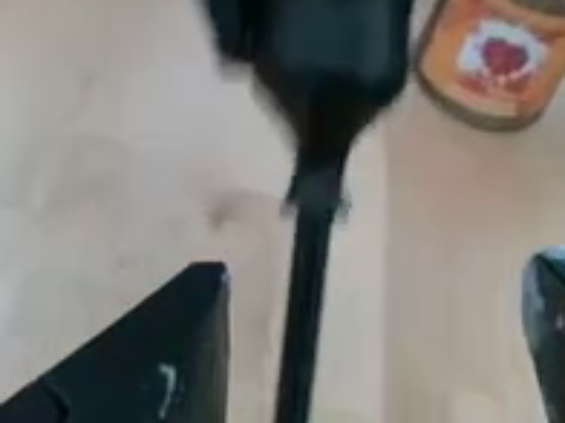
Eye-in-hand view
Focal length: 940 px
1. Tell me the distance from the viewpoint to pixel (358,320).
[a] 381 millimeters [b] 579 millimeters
[a]
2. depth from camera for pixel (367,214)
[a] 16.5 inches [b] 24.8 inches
[a]
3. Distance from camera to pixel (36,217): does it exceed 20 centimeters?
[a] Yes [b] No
[a]
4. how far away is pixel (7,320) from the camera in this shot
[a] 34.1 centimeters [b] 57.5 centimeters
[a]
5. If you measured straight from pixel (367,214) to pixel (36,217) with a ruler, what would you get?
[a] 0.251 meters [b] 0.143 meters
[b]
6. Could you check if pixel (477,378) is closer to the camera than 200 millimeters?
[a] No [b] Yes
[a]
